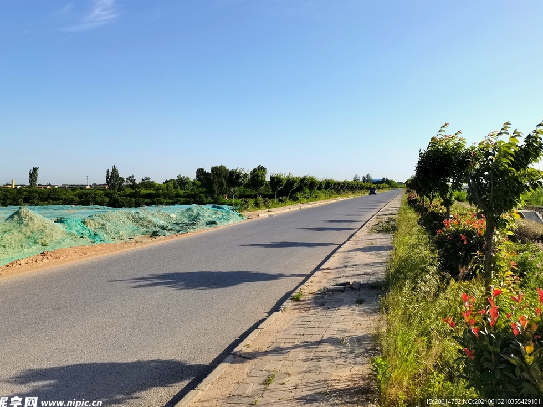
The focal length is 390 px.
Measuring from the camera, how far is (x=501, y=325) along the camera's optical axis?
2.36m

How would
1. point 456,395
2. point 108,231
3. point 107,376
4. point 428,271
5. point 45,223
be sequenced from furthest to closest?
point 108,231 > point 45,223 > point 428,271 > point 107,376 > point 456,395

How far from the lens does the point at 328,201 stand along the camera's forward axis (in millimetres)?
49835

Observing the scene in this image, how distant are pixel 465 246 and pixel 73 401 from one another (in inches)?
245

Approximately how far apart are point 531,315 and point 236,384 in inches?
97.1

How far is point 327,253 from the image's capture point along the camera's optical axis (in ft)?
37.6

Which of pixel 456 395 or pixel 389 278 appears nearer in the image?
pixel 456 395

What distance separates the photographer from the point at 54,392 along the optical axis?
11.6 feet

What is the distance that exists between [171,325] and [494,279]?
14.8 feet

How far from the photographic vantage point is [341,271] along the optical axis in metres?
8.53

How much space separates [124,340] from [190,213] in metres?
16.6

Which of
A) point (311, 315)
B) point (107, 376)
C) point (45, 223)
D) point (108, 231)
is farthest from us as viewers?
point (108, 231)

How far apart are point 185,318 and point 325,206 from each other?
3353 cm

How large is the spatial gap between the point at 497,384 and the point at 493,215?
3.37 meters

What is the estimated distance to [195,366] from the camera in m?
4.14

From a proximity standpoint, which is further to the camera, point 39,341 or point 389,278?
point 389,278

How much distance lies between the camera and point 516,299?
2.86 m

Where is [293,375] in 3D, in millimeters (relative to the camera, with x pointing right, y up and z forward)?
(210, -1609, 3659)

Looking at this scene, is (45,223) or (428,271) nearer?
(428,271)

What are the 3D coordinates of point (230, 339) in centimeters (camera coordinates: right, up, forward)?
(-51, -171, 490)

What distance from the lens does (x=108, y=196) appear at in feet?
125

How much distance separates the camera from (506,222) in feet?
17.3

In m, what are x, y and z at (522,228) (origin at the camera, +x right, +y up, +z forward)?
(9.69, -0.99, 15.12)
